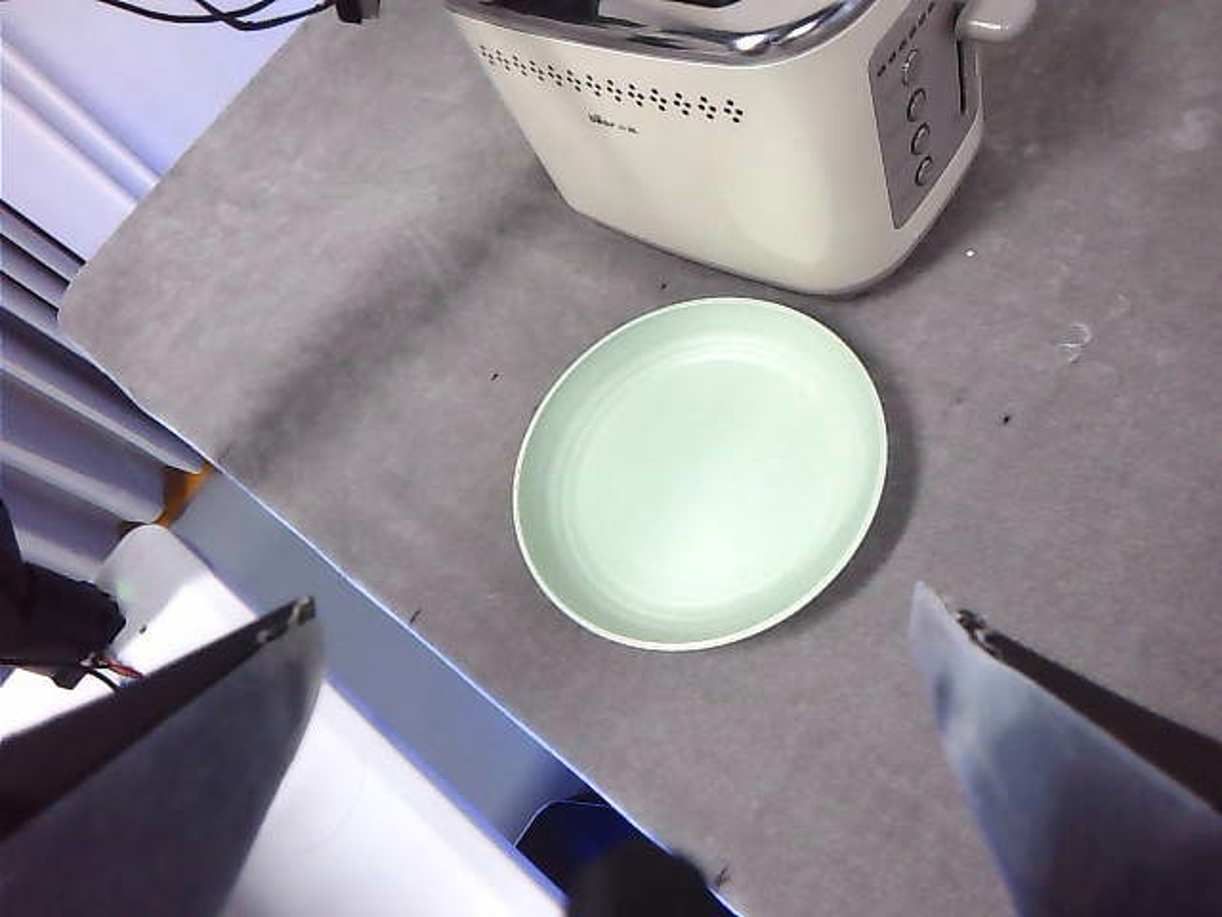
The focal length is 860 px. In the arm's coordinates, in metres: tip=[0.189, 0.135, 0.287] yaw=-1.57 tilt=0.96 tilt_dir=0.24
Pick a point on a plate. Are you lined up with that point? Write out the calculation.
Plate: pixel (703, 470)
Spot straight below the gripper: (835, 852)
Offset right in the image ≈ -0.044 m
Offset up in the image ≈ 0.184 m
Image right, in the arm's axes = (cos(yaw), sin(yaw)) = (cos(-1.57), sin(-1.57)) = (0.001, -1.000)
Image up, in the arm's axes = (-sin(yaw), cos(yaw)) = (1.000, 0.001)
Move = offset right · image right + offset up · image up = -0.044 · (0.001, -1.000) + 0.184 · (1.000, 0.001) = (0.184, 0.044) m
Goal = tip + move = (0.189, 0.135) + (0.184, 0.044) = (0.373, 0.179) m
Distance to move = √(0.184² + 0.044²) = 0.189 m
Lined up (within 0.02 m)? 0.189 ≥ 0.02, so no
